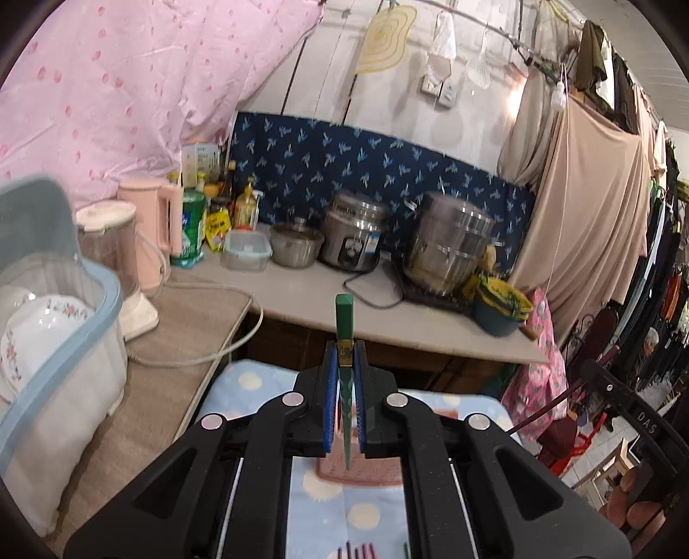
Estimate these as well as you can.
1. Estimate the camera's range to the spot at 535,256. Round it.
1.04 m
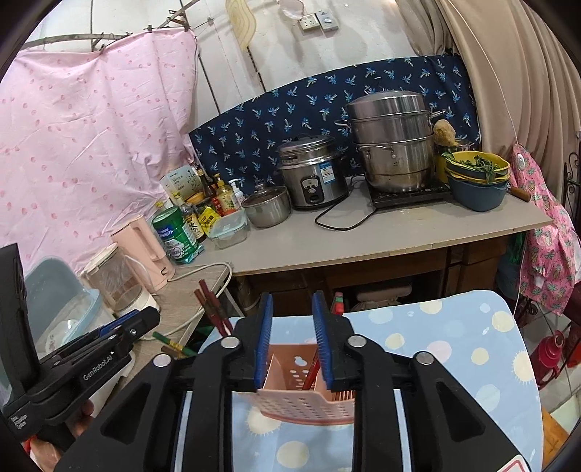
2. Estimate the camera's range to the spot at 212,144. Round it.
1.07 m
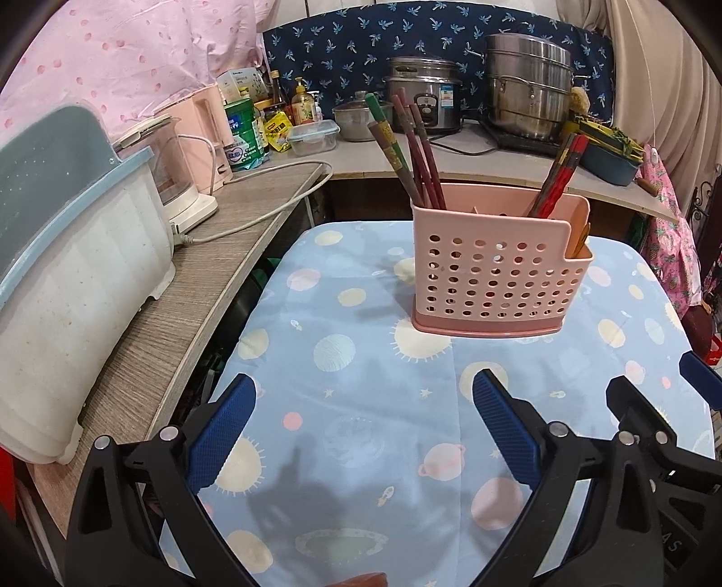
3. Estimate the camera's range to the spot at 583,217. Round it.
0.21 m
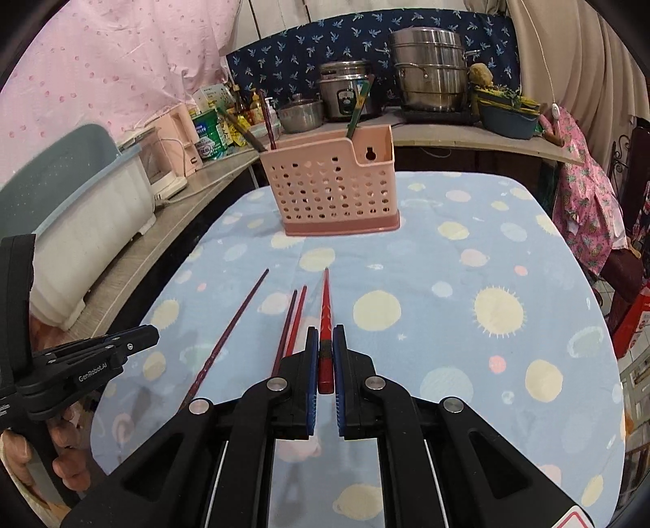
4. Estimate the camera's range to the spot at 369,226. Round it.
0.37 m
